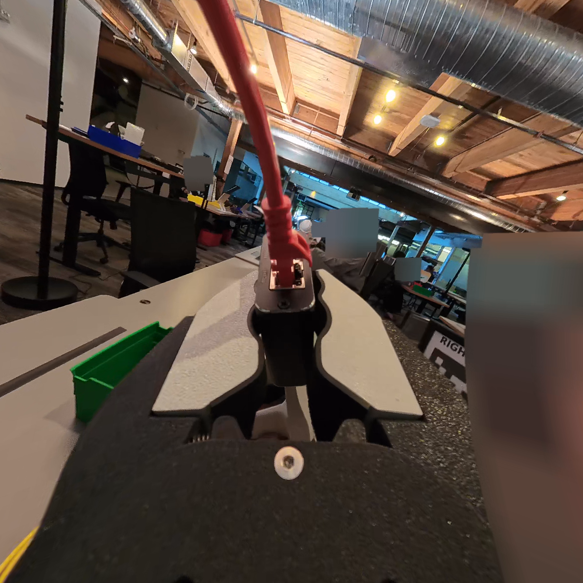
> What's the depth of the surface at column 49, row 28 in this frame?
11.6 ft
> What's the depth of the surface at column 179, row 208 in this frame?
4.9 ft
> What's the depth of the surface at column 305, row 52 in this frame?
12.4 ft
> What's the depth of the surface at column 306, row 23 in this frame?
10.5 ft
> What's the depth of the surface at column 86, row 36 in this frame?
13.0 ft
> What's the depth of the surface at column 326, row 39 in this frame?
10.9 ft
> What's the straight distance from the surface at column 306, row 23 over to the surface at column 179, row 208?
11.7 ft
